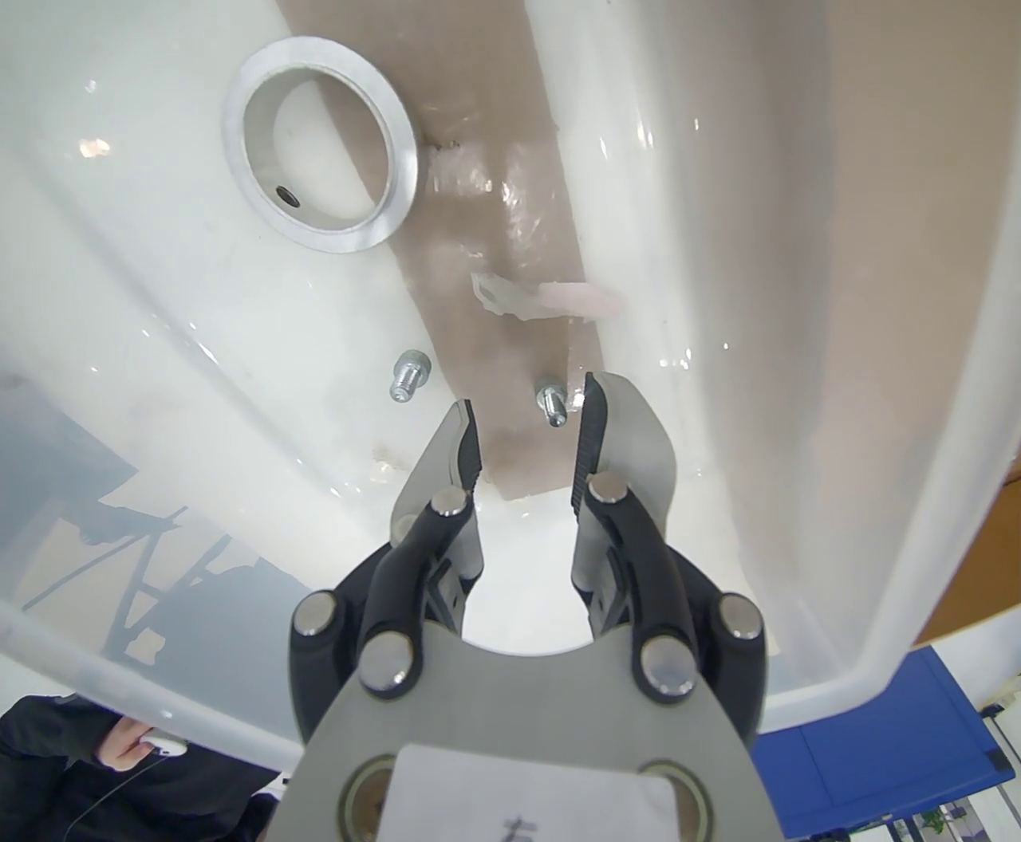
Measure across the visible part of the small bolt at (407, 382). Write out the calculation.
Real size: about 2.1 cm
Edge pixels: (401, 402), (418, 350)
Size in the image = sqrt((418 - 401)^2 + (402 - 350)^2) = 55 px
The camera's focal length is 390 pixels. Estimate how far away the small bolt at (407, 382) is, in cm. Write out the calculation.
Depth = focal length * real size / size in the image = 390 * 2.1 / 55 = 14.9 cm
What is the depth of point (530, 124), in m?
0.106
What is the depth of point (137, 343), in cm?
12.5
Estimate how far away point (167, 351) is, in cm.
13.1
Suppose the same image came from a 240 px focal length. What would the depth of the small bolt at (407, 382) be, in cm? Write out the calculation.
Depth = focal length * real size / size in the image = 240 * 2.1 / 55 = 9.2 cm
